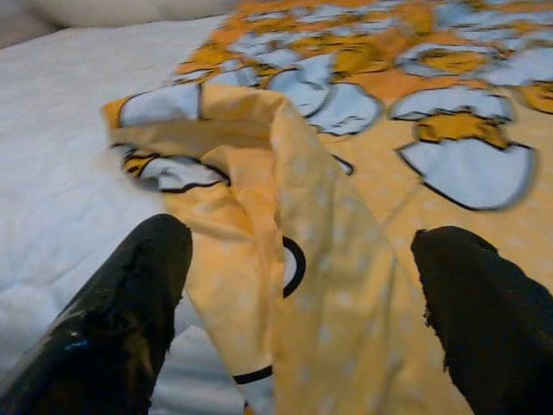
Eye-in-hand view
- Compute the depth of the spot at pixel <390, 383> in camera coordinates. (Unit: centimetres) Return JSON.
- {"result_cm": 22.3}
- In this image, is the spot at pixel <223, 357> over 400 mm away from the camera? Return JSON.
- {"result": false}
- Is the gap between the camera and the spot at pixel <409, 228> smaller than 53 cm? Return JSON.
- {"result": true}
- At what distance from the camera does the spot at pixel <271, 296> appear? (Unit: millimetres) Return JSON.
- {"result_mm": 232}
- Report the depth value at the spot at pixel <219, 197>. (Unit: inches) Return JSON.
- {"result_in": 12.0}
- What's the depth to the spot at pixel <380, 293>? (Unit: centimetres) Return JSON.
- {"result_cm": 23.4}
